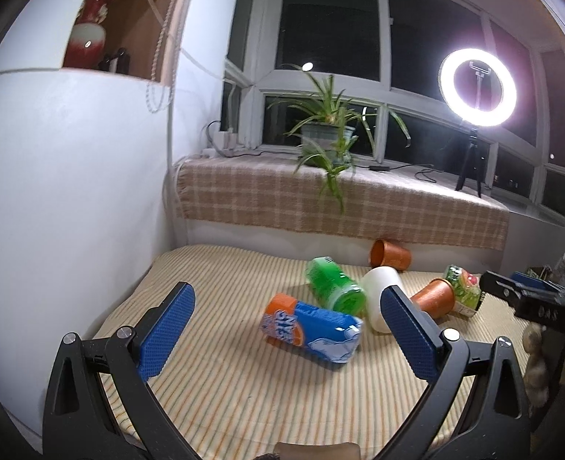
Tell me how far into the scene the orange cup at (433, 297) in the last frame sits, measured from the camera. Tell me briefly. 29.8 centimetres, roughly.
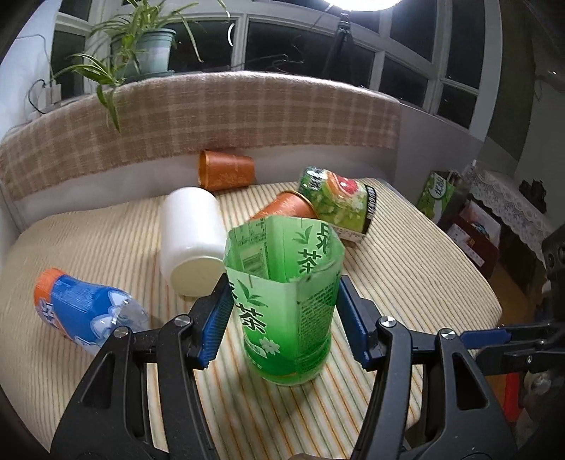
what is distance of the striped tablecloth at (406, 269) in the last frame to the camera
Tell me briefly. 26.2 centimetres from the camera.
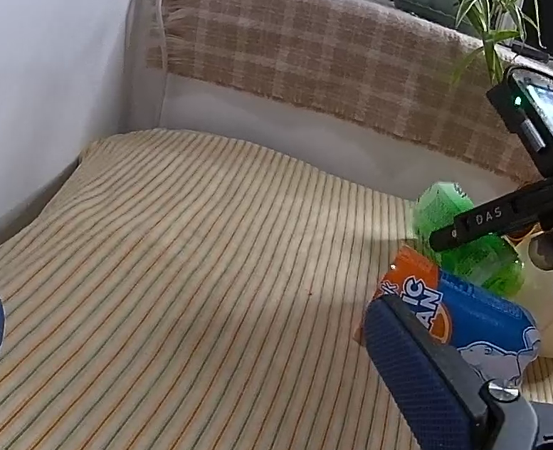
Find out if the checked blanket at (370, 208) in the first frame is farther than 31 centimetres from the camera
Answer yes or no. yes
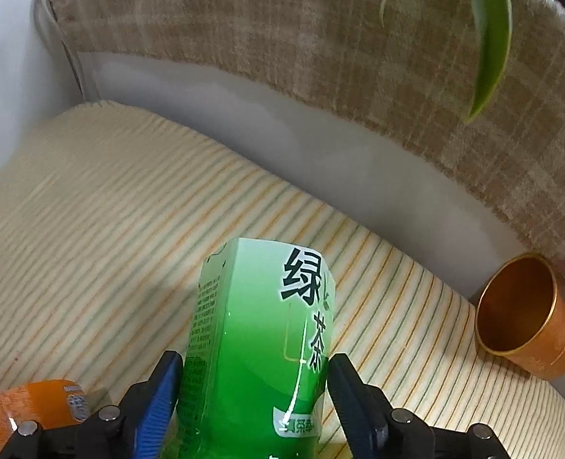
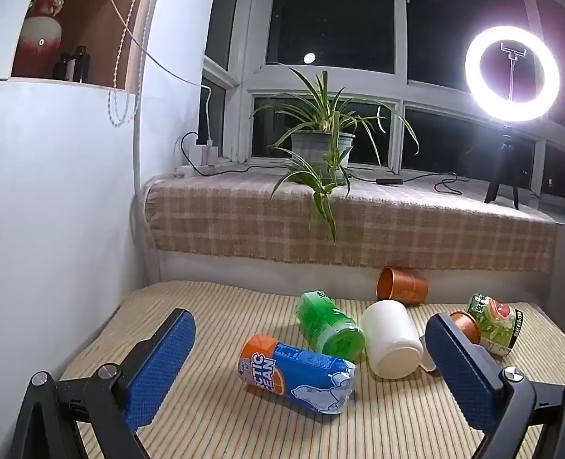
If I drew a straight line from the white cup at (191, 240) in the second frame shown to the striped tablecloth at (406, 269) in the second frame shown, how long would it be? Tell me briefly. Around 26.8 centimetres, point to point.
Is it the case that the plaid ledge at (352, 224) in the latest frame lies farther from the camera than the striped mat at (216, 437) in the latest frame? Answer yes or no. yes
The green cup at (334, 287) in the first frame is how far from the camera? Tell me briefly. Depth: 33.0 centimetres.
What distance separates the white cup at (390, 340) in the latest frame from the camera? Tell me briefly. About 29.7 centimetres.
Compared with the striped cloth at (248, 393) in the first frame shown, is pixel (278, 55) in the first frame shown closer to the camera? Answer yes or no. no
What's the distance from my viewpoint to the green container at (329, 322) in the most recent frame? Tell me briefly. Roughly 34.3 centimetres from the viewpoint.
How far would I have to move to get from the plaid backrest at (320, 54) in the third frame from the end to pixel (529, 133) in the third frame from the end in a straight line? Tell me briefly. Roughly 26.5 centimetres.
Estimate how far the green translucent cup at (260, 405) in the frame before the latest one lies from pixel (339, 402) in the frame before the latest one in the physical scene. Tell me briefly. approx 2.9 centimetres
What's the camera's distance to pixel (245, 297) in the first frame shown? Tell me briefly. Estimated at 37.8 centimetres.
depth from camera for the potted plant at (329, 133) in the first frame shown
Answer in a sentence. The potted plant at (329, 133) in the first frame shown sits about 53.1 centimetres away.
